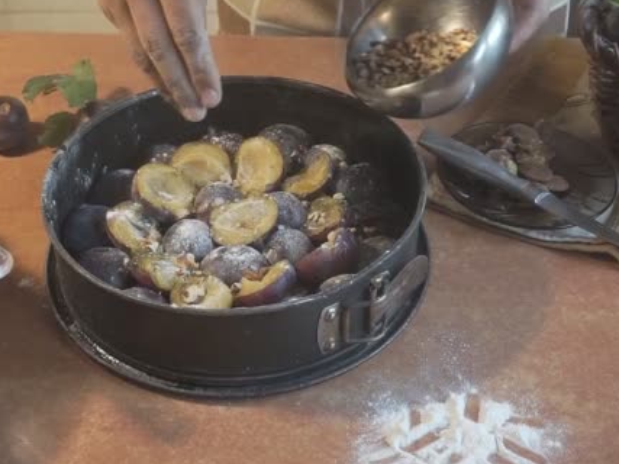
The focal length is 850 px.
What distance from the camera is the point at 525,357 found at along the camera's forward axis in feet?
2.56

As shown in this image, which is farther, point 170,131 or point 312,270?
point 170,131

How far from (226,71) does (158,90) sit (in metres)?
0.34

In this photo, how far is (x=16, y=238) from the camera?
2.97 feet

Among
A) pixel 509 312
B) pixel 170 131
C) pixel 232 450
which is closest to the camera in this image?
pixel 232 450

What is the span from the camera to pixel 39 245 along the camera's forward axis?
90 cm

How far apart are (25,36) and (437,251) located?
2.42ft

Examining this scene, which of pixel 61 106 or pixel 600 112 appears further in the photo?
pixel 61 106

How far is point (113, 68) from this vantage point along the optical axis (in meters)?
1.18

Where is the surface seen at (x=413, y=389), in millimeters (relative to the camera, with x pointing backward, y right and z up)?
(-749, 91, -138)

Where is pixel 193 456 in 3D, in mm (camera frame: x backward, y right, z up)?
(-692, -95, -184)

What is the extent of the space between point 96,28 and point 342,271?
1256 mm

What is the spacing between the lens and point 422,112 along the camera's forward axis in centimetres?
85

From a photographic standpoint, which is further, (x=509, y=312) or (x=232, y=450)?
(x=509, y=312)

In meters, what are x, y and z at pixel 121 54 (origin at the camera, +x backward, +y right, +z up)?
(-1.21, -0.27, 0.26)

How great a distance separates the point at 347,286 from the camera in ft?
2.24

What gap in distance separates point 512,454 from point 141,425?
31cm

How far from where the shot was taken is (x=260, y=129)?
3.28ft

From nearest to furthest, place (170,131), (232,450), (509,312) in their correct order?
1. (232,450)
2. (509,312)
3. (170,131)

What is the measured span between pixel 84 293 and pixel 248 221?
19 cm

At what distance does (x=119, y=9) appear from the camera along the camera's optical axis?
2.60 ft

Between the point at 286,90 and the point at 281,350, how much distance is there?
0.35 m

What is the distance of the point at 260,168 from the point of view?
0.91 metres
